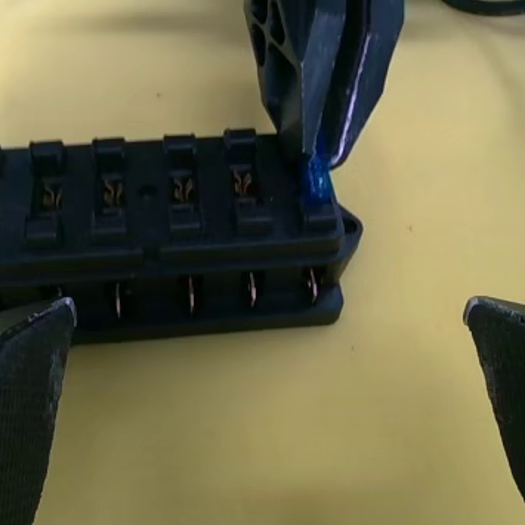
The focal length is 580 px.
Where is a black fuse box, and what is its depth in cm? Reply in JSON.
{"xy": [178, 235], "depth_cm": 12.7}
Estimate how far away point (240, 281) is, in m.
0.136
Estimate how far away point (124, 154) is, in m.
0.139
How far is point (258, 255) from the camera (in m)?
0.128
